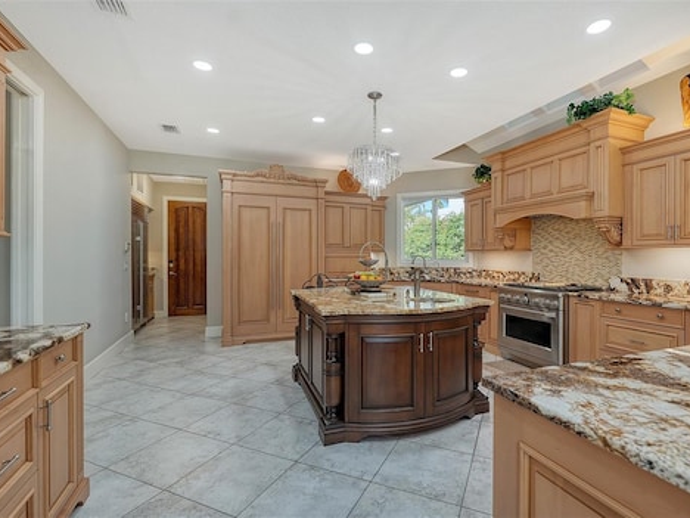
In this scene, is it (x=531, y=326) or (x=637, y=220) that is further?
(x=531, y=326)

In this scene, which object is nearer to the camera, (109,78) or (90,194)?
(109,78)

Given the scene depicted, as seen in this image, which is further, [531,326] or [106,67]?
[531,326]

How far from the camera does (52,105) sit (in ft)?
10.3

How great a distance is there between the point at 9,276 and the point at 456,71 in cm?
367

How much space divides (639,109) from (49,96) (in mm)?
5145

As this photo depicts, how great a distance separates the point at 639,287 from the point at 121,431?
14.7ft

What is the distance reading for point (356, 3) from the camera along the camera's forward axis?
221 centimetres

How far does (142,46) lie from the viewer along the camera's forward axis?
2756 millimetres

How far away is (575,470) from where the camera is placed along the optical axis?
2.38 feet

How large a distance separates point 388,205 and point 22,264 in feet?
15.3

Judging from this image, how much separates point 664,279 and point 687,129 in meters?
1.30

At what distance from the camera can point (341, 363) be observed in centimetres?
241

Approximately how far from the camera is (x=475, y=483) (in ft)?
6.25

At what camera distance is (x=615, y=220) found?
10.8ft

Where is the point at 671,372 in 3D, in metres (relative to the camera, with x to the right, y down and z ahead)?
(0.91, 0.32, 0.97)

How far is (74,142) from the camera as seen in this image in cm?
355

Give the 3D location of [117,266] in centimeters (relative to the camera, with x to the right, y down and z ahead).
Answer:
(-276, 9, 480)

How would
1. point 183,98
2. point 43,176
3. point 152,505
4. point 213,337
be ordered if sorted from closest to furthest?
point 152,505, point 43,176, point 183,98, point 213,337

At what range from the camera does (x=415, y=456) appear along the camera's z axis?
86.1 inches

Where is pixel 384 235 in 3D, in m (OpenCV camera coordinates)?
(0.68, -0.39, 6.20)

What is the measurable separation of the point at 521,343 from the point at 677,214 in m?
1.83

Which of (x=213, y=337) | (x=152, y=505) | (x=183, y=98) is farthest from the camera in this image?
(x=213, y=337)
